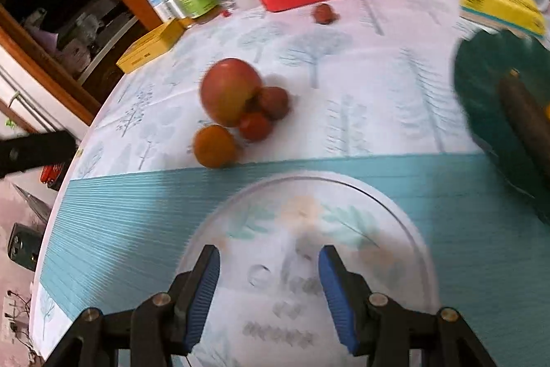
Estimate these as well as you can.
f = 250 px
Suppose the fingers open to 59 mm. Is the small tomato near (254, 126) too wide to slip between them?
[1] No
[2] Yes
1
For the big red apple near (230, 91) to reach the location of the small tomato near (254, 126), what distances along the camera's left/right, up/down and forward/back are needed?
[1] left: 21 mm; up: 30 mm; forward: 11 mm
[2] right: 21 mm; up: 30 mm; forward: 11 mm
[3] right: 21 mm; down: 30 mm; forward: 11 mm
[4] left: 21 mm; down: 30 mm; forward: 11 mm
3
